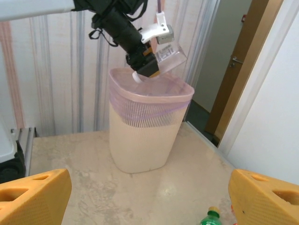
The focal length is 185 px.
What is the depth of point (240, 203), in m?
0.084
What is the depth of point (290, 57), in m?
0.622
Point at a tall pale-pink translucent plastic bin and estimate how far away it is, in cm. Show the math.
Pixel: (140, 140)
Opposite edges: (109, 120), (182, 120)
Size in the image = 182 - 109 = 73 px
True size ≈ 23.5 cm
Distance from the camera = focal length · true size / size in the image = 185 · 23.5 / 73 = 59.6 cm
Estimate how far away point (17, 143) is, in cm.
45.6
